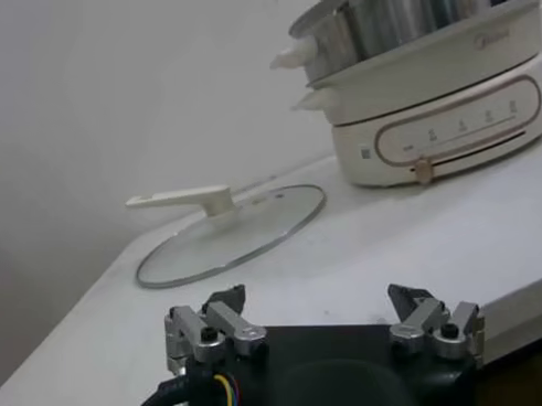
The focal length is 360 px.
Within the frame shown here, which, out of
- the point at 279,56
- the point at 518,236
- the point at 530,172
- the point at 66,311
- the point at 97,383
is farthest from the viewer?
the point at 66,311

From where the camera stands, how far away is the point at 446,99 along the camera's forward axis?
1.139ft

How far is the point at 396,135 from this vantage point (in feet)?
1.25

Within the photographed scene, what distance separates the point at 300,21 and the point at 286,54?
1.57 inches

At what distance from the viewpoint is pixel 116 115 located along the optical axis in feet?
2.37

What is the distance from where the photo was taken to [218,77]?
725 mm

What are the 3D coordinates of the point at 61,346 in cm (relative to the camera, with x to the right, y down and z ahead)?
(-21.8, 15.0, 39.2)

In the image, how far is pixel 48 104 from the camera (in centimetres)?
70.4

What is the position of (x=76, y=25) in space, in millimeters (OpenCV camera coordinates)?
(-346, -316, 675)

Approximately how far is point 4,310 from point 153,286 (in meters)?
0.55

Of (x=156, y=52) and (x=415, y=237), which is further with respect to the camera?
(x=156, y=52)

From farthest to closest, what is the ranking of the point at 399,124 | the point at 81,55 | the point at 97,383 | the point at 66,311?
the point at 66,311 > the point at 81,55 > the point at 399,124 > the point at 97,383

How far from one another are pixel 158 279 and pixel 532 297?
0.38 meters

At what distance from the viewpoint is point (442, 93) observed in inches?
13.75

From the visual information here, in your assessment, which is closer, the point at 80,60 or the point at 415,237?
the point at 415,237

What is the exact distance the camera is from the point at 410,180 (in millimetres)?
395

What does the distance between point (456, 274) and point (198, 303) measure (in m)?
0.23

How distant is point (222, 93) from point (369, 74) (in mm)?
418

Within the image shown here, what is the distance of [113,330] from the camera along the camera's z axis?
377 millimetres

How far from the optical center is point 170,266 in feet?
1.57

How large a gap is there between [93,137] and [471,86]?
2.177 ft

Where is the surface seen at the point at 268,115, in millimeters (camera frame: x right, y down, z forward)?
(-3, -181, 753)

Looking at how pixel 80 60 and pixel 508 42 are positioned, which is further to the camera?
pixel 80 60
